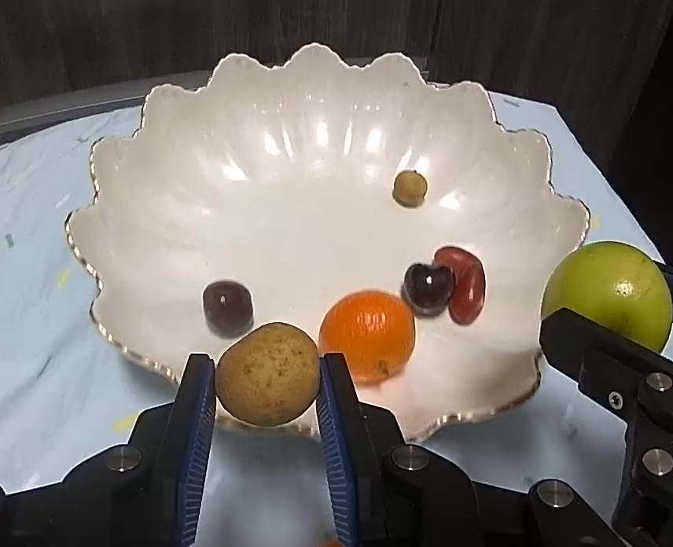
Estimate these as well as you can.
Estimate how far from the lens pixel [632, 229] is. A rough figure will do. Roughly 33cm.
Report the depth difference of pixel [223, 126] with respect to pixel [509, 521]. A rough figure will do. Roughly 25cm.
Depth of pixel [91, 397] from the viewer? A rough figure will do. Roughly 23cm.
How much farther away does pixel [301, 20] sit than pixel [103, 323]? A rough figure will do. Roughly 31cm.
Give me the depth of pixel [593, 140]. A rough figure will do. Roughly 77cm.
Based on this photo, what's the distance between pixel [91, 397] and pixel [509, 521]? A rough figure will do. Roughly 22cm.
